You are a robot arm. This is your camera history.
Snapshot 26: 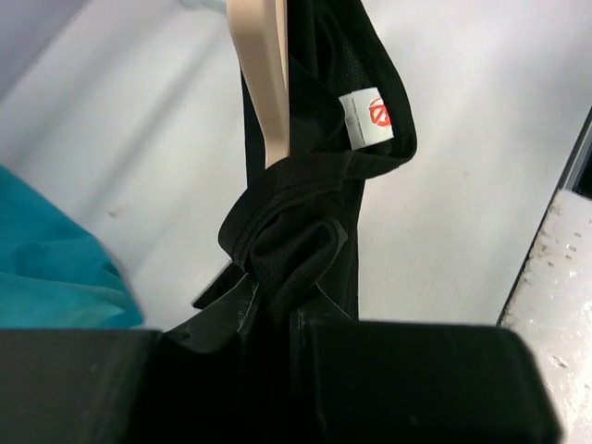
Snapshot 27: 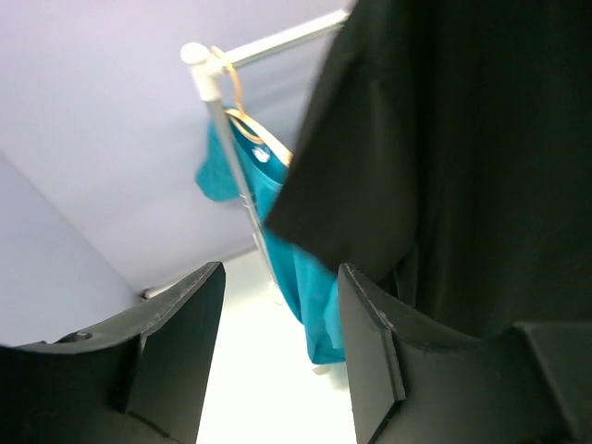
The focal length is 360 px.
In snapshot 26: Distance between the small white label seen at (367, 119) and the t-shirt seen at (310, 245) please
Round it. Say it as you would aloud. Eleven centimetres.
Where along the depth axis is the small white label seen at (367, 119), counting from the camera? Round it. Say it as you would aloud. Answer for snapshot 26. Nineteen centimetres.
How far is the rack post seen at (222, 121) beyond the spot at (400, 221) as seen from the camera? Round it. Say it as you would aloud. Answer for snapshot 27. Twenty-three centimetres.
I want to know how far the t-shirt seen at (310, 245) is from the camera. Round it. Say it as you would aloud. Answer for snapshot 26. Eleven centimetres.
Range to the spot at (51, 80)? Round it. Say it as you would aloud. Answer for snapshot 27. Fifty-six centimetres.
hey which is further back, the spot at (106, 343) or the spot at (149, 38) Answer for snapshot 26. The spot at (149, 38).
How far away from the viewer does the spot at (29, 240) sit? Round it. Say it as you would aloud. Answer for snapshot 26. Forty-two centimetres.
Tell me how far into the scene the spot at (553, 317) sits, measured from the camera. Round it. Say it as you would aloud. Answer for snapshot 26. Thirty-six centimetres.
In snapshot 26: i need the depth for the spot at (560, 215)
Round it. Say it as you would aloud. Thirty-nine centimetres.
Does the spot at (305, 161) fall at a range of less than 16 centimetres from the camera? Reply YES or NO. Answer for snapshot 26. YES.
